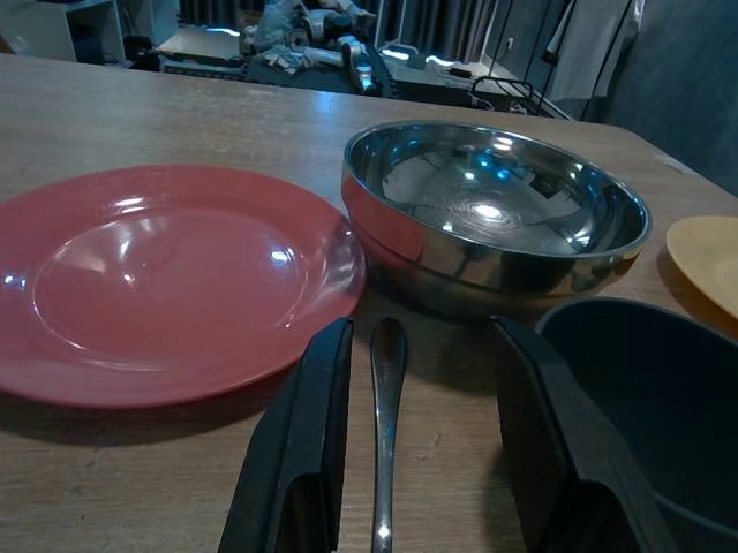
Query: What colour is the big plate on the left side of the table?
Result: The plate on the left is a pinkish red.
Query: Depth reading at the steel bowl @ (495, 219)?
Result: 302 mm
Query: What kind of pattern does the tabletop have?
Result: A wood grain pattern
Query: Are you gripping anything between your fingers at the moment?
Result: No, my fingers are open and not gripping anything, though a slim metal utensil lies between them.
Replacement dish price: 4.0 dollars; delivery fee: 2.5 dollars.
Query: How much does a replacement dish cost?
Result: 4.0 dollars
